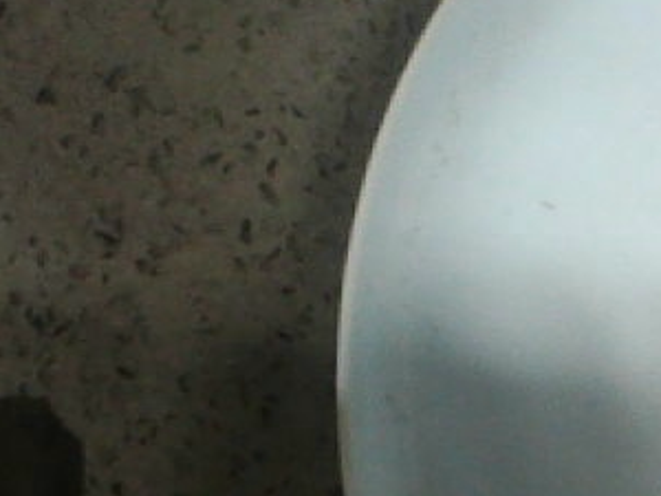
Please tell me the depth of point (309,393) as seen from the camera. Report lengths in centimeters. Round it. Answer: about 16 cm
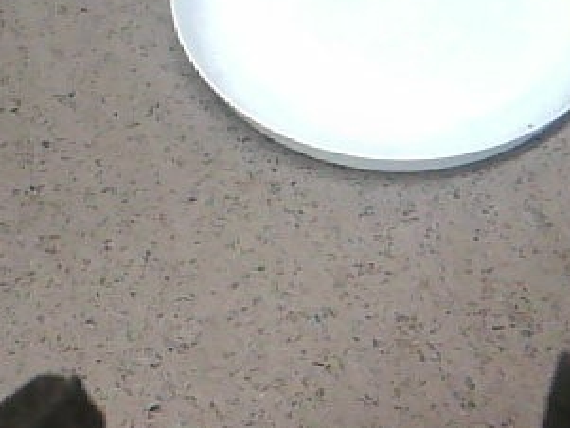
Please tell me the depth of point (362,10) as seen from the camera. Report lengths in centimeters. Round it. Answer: about 39 cm
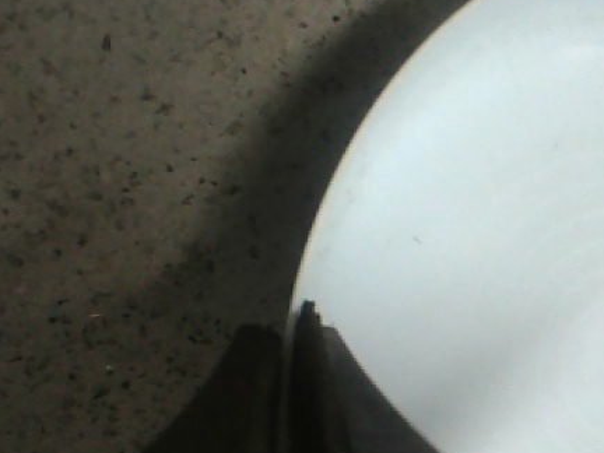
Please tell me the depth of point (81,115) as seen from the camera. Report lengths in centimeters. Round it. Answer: about 14 cm
